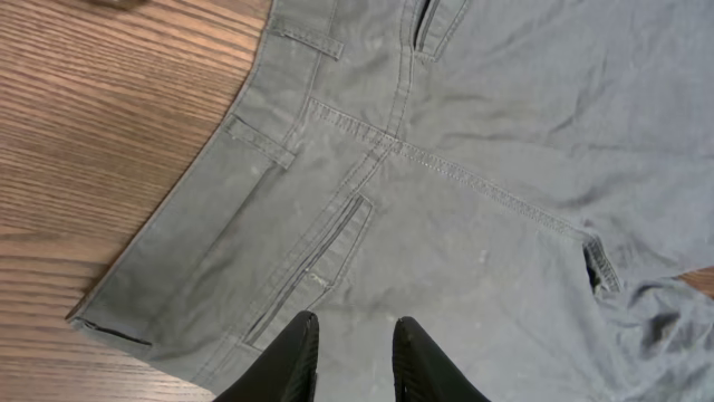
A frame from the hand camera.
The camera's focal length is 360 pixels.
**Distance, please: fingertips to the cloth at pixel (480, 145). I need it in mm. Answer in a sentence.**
The gap from the gripper tips to the cloth at pixel (480, 145) is around 228 mm.

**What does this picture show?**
A grey garment with stitched seams and pockets is spread out on a wooden surface, with two dark gripper fingers at the bottom edge.

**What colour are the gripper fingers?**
Black

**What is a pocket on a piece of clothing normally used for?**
It is used for carrying small items or keeping hands warm.

